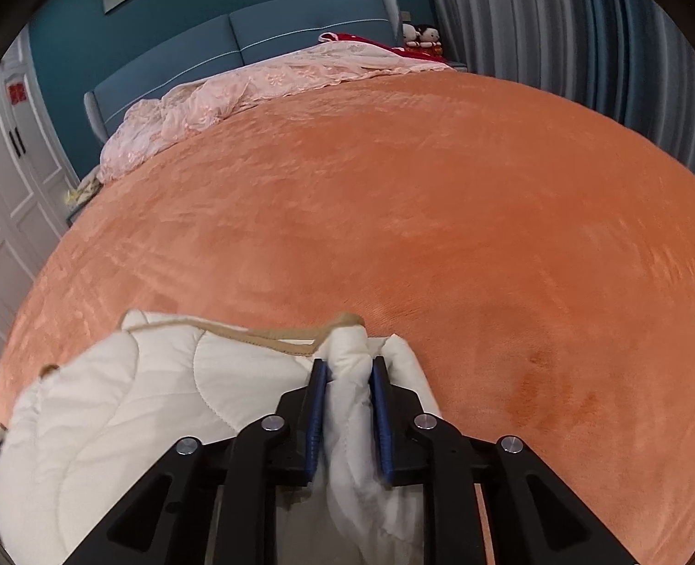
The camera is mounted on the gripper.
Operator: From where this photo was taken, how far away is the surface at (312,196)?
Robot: Approximately 26.8 cm.
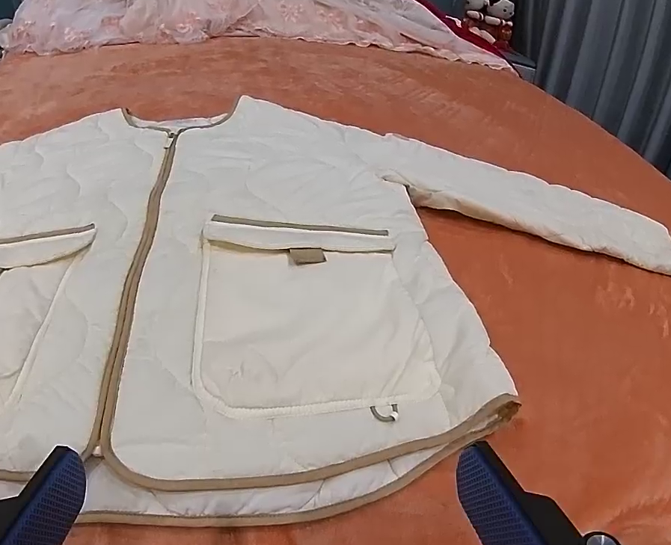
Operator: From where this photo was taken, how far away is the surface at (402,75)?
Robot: Approximately 108.8 cm.
